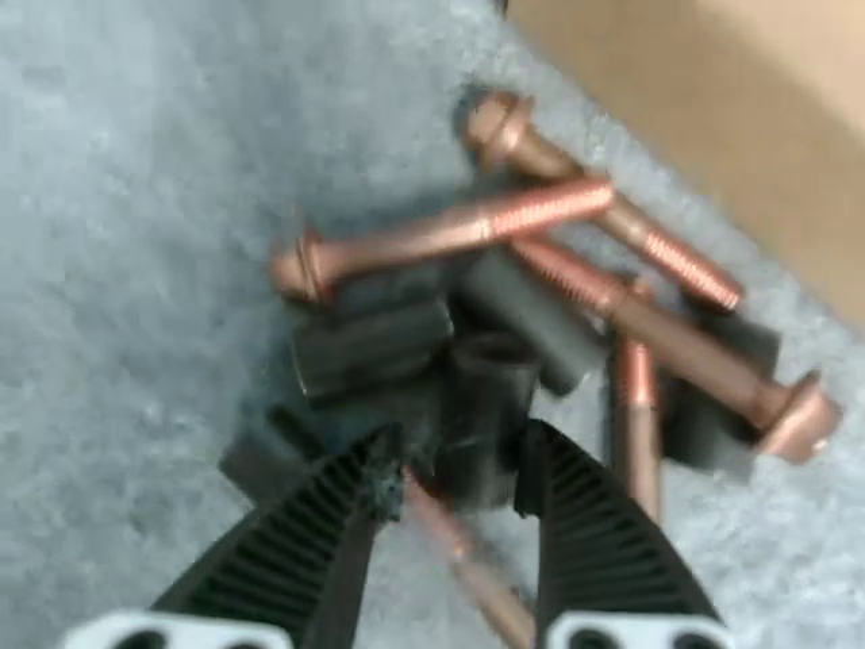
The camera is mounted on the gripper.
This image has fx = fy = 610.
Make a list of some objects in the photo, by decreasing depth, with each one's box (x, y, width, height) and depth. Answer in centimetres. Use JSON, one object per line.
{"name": "copper flange bolt", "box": [466, 91, 279, 220], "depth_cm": 13.4}
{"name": "copper flange bolt", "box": [612, 279, 49, 244], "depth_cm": 13.0}
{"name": "copper flange bolt", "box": [270, 178, 345, 125], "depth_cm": 12.8}
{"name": "brown cardboard box", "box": [508, 0, 357, 327], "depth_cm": 11.4}
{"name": "copper flange bolt", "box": [511, 238, 331, 226], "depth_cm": 10.9}

